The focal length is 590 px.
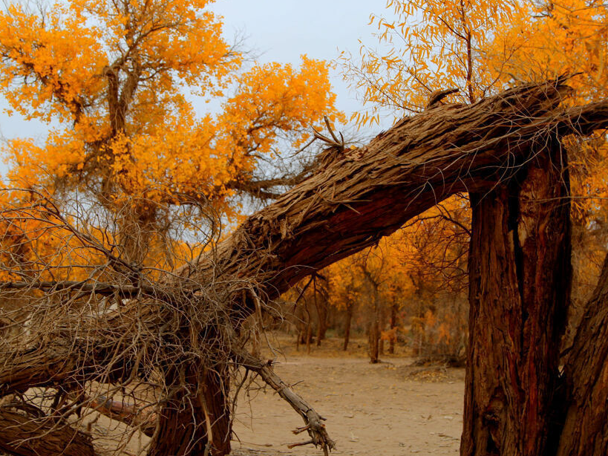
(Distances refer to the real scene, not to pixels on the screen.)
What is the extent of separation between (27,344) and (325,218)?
2391 millimetres

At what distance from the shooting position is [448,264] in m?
6.40

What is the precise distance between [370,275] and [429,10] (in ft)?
49.9

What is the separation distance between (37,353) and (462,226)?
384 cm

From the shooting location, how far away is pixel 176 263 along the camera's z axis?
5542 mm

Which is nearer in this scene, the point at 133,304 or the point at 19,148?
the point at 133,304

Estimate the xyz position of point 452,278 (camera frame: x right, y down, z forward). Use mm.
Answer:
(1584, 541, 6456)

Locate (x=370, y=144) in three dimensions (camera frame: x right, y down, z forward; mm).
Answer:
(533, -672, 4763)

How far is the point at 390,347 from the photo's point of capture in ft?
95.6

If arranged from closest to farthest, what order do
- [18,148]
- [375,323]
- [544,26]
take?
[544,26], [18,148], [375,323]

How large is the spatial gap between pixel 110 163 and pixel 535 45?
12.1 meters

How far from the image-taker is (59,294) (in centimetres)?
411

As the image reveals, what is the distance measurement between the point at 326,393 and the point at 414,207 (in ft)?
36.6

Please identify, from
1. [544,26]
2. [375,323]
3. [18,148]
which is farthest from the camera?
[375,323]

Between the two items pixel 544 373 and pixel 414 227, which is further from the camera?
pixel 414 227

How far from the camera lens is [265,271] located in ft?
15.6

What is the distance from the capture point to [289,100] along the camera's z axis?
1618cm

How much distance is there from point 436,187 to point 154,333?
2.34m

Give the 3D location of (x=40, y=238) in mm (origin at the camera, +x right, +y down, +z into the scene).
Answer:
(-2070, 79, 4522)

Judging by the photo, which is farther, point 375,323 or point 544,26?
point 375,323

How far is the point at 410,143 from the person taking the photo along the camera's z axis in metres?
4.51

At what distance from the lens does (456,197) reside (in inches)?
276

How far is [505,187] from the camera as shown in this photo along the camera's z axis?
15.0 ft
